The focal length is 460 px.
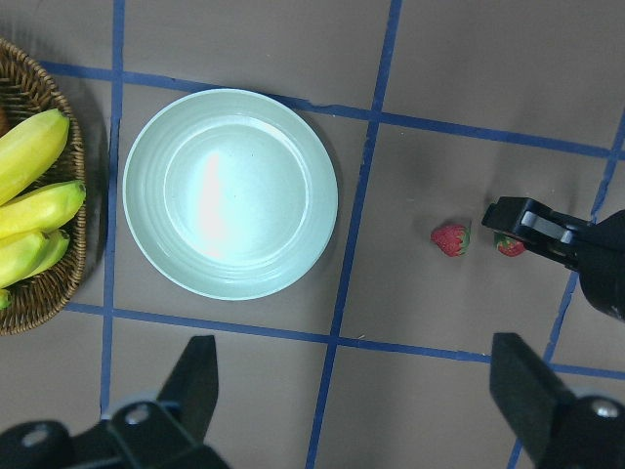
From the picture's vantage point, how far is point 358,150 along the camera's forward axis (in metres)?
0.435

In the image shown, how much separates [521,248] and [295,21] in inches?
11.66

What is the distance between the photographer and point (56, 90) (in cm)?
37.9

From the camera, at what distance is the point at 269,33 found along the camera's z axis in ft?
1.329

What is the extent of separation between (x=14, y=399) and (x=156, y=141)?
0.338 m

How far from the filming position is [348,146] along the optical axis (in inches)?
17.07

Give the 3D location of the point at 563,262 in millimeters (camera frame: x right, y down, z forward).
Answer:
(168, 20, 314)

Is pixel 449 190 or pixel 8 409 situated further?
pixel 8 409

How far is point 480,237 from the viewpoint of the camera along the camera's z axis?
46.2 cm

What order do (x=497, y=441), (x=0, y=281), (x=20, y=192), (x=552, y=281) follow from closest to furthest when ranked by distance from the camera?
(x=0, y=281) → (x=20, y=192) → (x=552, y=281) → (x=497, y=441)

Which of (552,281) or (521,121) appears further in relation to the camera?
(552,281)

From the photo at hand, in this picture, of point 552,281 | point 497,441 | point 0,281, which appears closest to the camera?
point 0,281

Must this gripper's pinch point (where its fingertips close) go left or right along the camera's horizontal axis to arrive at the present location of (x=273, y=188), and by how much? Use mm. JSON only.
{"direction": "left", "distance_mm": 56}

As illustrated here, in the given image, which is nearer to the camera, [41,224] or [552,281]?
[41,224]

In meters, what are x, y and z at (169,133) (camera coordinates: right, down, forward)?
(-0.136, -0.090, 0.411)

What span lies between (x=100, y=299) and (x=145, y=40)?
0.845 ft

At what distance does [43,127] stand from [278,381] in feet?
1.093

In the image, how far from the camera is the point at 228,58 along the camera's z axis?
1.343 feet

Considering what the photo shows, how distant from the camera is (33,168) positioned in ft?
1.208

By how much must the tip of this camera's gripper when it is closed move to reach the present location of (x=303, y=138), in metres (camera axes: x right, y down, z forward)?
(-0.027, -0.124, 0.255)

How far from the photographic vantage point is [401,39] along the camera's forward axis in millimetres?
409

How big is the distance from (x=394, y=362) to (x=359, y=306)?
7.8cm

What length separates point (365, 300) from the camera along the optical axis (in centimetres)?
47.7

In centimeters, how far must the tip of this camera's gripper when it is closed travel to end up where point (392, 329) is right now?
34.1

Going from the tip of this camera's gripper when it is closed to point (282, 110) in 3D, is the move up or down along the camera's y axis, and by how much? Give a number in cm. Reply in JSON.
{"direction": "up", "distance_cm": 14.6}

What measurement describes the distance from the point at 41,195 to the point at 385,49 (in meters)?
0.320

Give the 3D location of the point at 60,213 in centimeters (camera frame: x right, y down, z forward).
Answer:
(-21.7, -1.6, 38.1)
